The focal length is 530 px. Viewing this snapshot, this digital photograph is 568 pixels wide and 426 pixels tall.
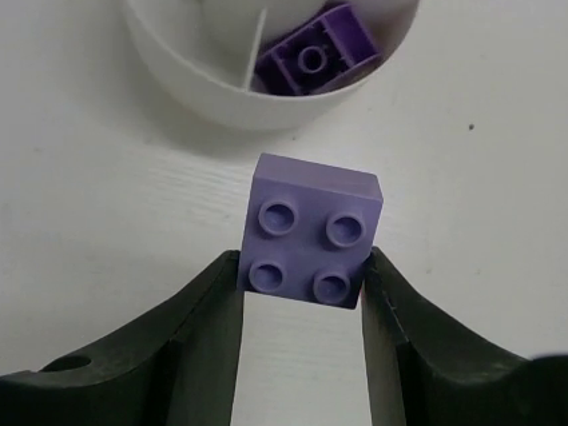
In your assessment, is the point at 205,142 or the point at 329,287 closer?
the point at 329,287

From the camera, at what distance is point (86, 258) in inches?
11.91

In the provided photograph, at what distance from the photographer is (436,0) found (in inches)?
14.20

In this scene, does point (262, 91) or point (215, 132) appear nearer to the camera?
point (262, 91)

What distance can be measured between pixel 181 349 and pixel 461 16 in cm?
35.5

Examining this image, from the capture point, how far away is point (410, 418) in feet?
0.213

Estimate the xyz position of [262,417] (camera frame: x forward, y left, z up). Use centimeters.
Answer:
(31.7, 1.2, -12.0)

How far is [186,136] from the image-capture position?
0.318m

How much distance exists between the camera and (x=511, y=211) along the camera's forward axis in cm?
36.1

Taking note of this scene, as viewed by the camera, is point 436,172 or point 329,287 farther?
point 436,172

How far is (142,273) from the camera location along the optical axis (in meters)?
0.308

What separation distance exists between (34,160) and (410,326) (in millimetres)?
270

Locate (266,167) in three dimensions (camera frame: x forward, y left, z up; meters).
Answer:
(0.131, 0.004, 0.011)

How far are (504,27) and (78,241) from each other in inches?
12.68

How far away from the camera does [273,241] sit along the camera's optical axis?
128 millimetres

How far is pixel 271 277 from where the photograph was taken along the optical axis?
5.23 inches

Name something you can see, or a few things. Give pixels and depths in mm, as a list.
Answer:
- round white plastic dish (179, 68): 234 mm
- dark purple brick (317, 55): 267 mm
- lilac square plastic brick (313, 218): 125 mm

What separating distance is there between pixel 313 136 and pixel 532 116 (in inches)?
6.61
